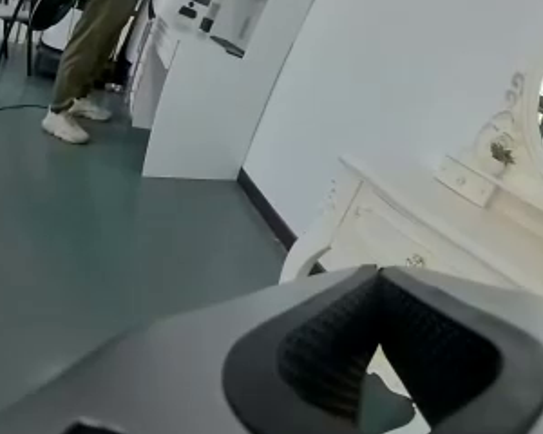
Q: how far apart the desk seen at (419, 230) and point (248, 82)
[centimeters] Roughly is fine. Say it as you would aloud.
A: One hundred thirty-three centimetres.
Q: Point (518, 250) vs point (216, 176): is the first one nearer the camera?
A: Yes.
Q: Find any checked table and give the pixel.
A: Not in view.
